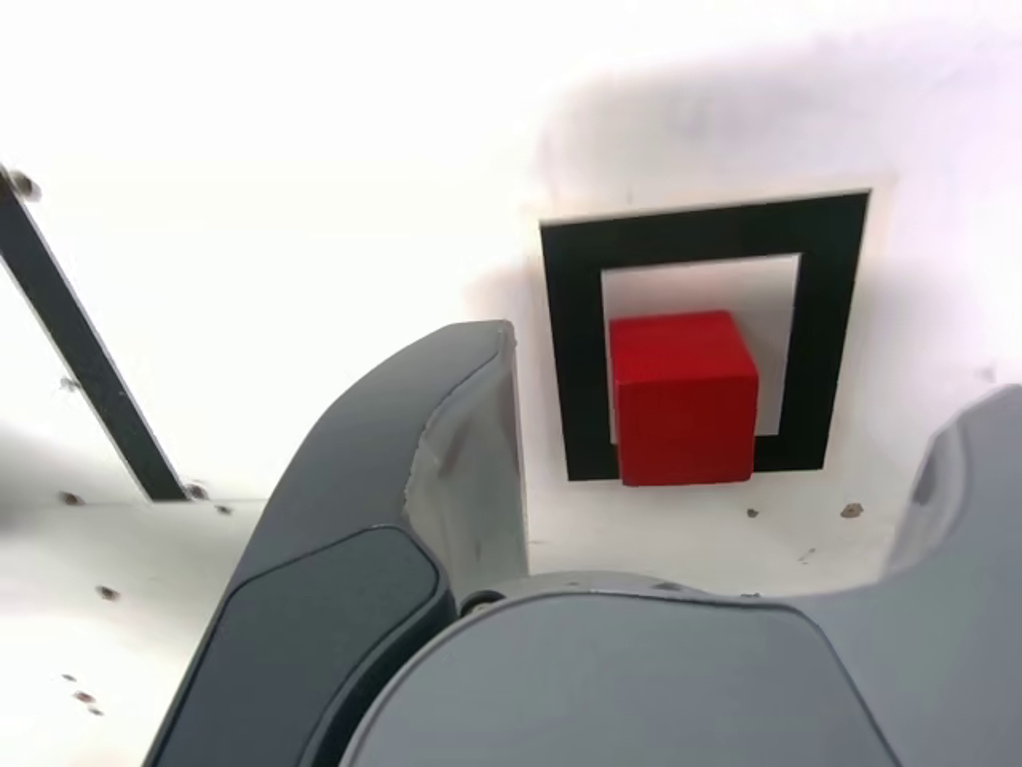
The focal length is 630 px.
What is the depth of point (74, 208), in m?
0.21
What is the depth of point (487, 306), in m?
0.21
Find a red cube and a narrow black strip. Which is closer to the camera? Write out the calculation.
Red cube: pixel (684, 397), depth ≈ 18.0 cm
Narrow black strip: pixel (82, 360), depth ≈ 24.0 cm
Comparison: 18.0 < 24.0
Closer: red cube
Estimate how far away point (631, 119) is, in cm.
17.5
